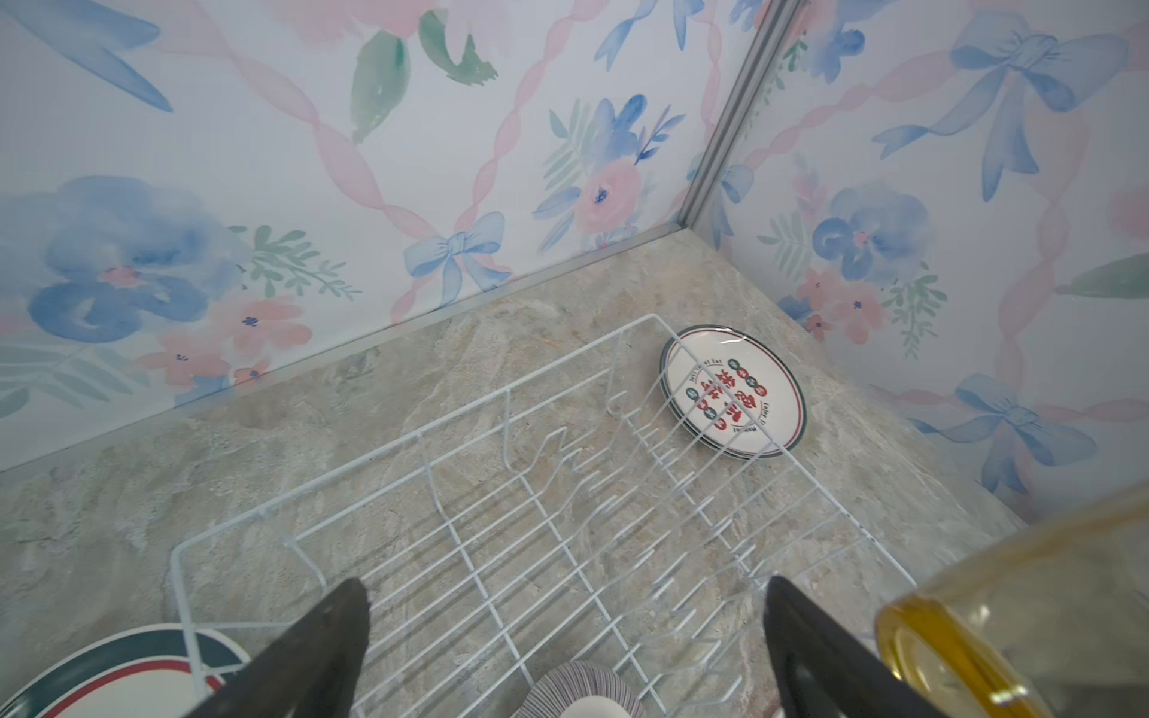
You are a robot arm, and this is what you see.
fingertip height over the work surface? 12.5 inches
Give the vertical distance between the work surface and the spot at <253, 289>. 3.6 inches
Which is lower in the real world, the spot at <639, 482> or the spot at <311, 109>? the spot at <639, 482>
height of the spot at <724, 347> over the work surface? 0.7 inches
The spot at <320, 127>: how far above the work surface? 8.8 inches
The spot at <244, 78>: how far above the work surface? 10.3 inches
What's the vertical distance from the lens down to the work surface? 16.5 inches
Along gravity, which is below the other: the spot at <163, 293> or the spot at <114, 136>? the spot at <163, 293>
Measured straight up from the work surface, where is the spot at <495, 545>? 0.0 inches
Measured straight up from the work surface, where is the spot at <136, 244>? 6.3 inches
